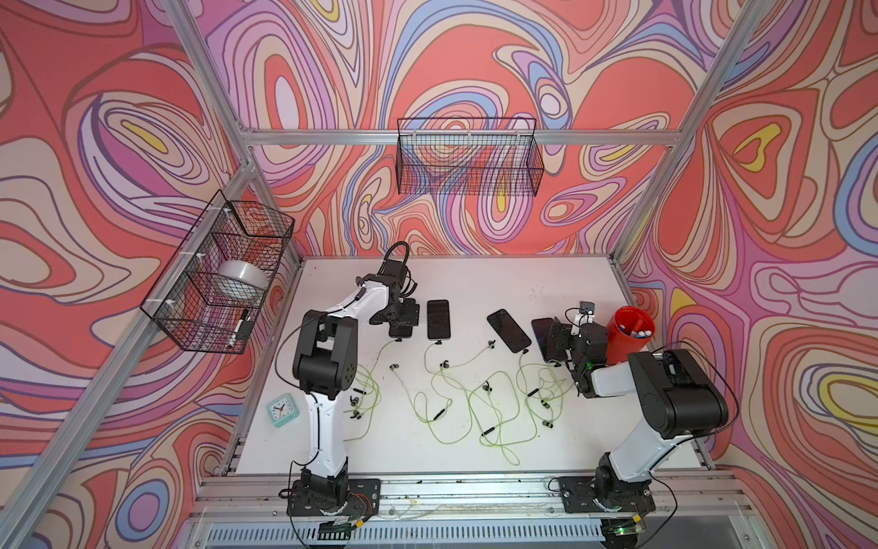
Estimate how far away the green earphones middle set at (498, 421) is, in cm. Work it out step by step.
Edge pixels: (476, 427), (520, 415)
Actual size ≈ 12.1 cm
Apparent size = √((520 - 476)² + (427 - 415)²) = 46 px
Focal length ≈ 340 px
Distance from the camera = focal length × actual size / apparent size = 340 × 12.1 / 46 = 89.4 cm
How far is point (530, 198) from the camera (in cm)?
109.2
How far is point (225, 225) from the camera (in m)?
0.817
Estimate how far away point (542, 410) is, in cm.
88.3
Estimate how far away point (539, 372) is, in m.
0.935
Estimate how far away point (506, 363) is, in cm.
96.2
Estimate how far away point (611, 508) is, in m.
0.727
